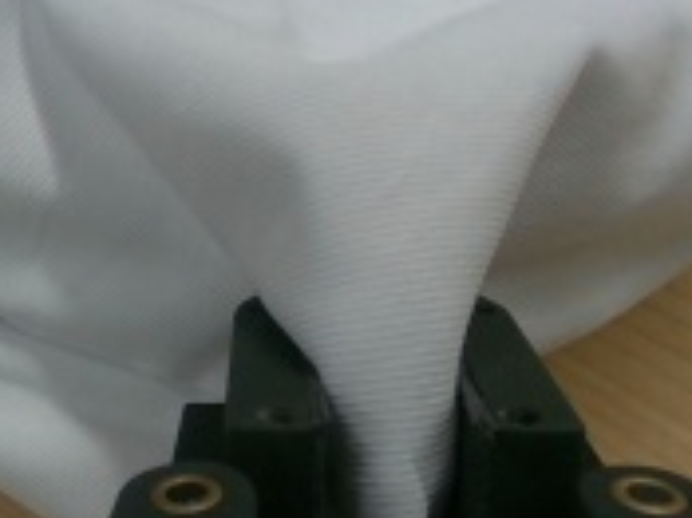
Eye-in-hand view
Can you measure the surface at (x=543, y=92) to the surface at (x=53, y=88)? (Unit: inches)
I'd say 2.3 inches.
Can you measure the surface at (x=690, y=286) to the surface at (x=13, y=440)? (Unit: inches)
I'd say 6.5 inches.
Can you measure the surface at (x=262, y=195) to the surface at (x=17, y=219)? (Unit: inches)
I'd say 1.5 inches.
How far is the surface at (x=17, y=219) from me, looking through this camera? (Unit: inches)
It's about 4.3 inches away.
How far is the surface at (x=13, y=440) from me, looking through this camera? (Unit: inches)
That's 4.1 inches.
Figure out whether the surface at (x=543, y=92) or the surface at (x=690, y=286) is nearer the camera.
It's the surface at (x=543, y=92).
